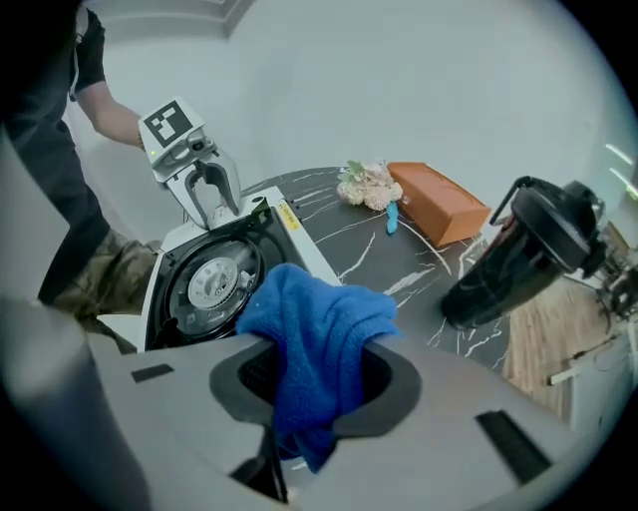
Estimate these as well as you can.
Checking pixel (280, 236) against pixel (225, 205), the farther from the camera turns out to be pixel (225, 205).
The vector from pixel (225, 205) to pixel (389, 274) has a length of 32 cm.
Measured from the camera, pixel (389, 274) is 23 cm away.
The camera is separated from pixel (269, 193) by 27 cm.
The camera depth at pixel (309, 175) is 53 cm.
The range from the camera to pixel (328, 225) is 32 cm.
